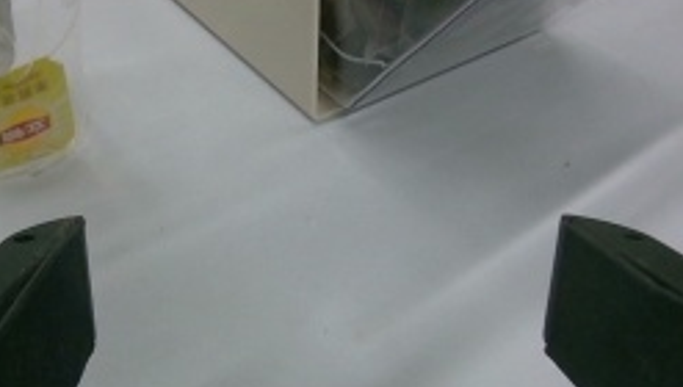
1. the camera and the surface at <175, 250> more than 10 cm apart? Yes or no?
yes
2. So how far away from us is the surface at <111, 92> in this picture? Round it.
19 cm
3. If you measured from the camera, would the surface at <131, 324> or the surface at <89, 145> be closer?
the surface at <131, 324>
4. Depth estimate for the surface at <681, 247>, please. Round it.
19 cm
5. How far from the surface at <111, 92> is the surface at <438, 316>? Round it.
12 cm
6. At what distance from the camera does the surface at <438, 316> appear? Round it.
16 cm
